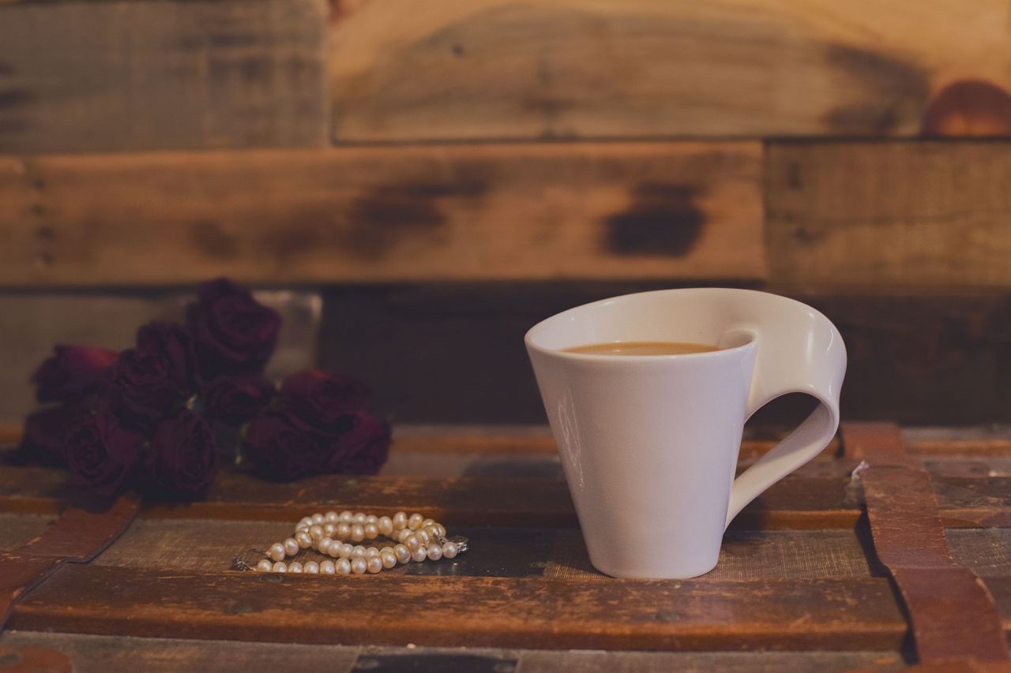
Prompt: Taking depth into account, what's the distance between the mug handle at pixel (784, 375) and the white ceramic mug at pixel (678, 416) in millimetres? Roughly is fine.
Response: 50 mm

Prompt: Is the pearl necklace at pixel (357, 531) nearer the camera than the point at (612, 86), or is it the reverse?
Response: the pearl necklace at pixel (357, 531)

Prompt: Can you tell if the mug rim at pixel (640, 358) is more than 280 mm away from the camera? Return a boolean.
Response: true

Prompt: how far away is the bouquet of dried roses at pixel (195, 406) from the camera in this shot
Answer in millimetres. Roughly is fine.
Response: 752 mm

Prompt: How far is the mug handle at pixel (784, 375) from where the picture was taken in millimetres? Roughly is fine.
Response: 610 mm

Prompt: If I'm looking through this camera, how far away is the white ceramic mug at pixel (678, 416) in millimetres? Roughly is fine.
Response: 590 mm

